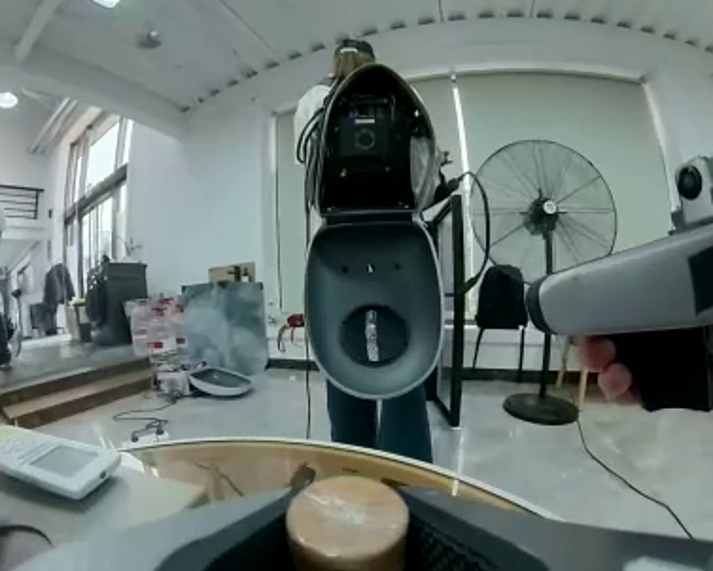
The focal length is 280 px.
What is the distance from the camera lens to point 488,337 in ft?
6.378

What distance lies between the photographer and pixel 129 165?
3.234 metres

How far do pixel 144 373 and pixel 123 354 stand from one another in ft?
1.375

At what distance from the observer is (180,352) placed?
2170 mm

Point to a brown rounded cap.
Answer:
(347, 528)

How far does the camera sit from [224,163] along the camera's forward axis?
2704 millimetres

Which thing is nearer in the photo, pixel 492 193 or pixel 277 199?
pixel 492 193

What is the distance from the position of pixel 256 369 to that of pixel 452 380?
164.2cm

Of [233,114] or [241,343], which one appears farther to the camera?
[233,114]

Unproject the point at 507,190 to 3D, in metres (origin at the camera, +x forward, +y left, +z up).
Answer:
(1.404, -0.768, 0.512)

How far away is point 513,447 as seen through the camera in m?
0.981

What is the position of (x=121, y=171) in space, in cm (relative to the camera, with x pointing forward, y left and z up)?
(352.3, 341.6, 189.8)

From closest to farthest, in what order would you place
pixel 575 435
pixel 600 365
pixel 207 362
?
pixel 600 365
pixel 575 435
pixel 207 362

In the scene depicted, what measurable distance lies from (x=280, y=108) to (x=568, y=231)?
8.665 ft

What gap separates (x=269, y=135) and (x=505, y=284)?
2483 mm

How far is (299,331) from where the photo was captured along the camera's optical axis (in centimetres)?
235.3

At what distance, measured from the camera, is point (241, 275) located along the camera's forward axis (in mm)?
2491

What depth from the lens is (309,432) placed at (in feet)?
3.826
